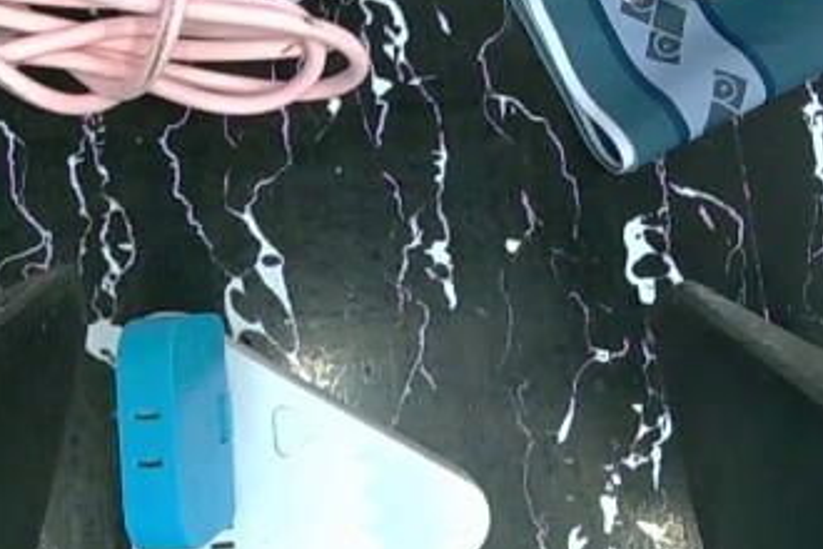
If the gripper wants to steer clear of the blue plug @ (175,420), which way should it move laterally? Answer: right
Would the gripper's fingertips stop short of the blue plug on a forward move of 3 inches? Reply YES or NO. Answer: NO
